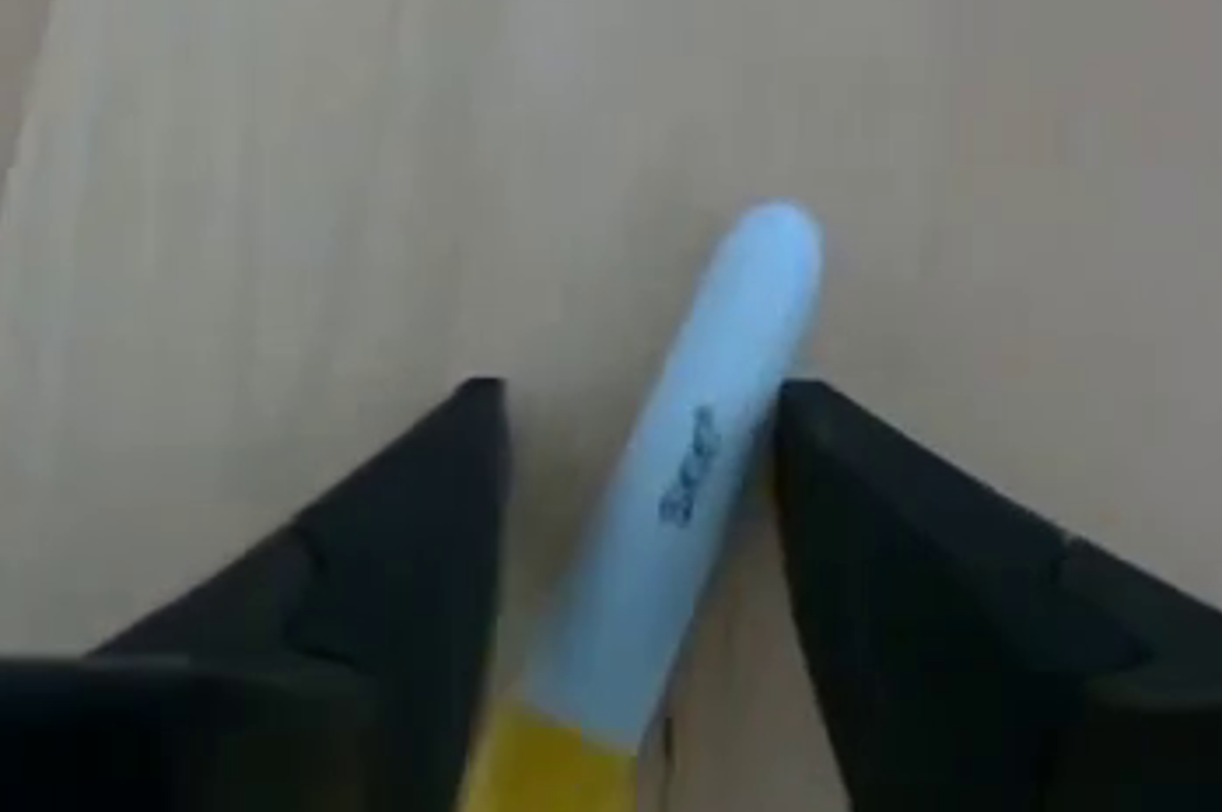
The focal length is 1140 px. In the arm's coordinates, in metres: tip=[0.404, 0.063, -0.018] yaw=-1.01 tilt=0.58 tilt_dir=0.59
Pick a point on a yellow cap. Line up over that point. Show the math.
Yellow cap: pixel (544, 803)
Spot straight below the gripper: (640, 448)
Error right in the picture ≈ -0.009 m
Error up in the picture ≈ -0.027 m
Picture right, in the arm's axes = (cos(yaw), sin(yaw)) = (cos(-1.01), sin(-1.01)) = (0.532, -0.847)
Picture up, in the arm's axes = (-sin(yaw), cos(yaw)) = (0.847, 0.532)
Move = error right * picture right + error up * picture up = -0.009 * (0.532, -0.847) + (-0.027) * (0.847, 0.532) = (-0.028, -0.007) m
Target = tip + move = (0.404, 0.063) + (-0.028, -0.007) = (0.376, 0.056) m
Length of the move = sqrt((-0.028)^2 + (-0.007)^2) = 0.029 m
Lined up before the move (within 0.02 m)? 0.029 >= 0.02, so no
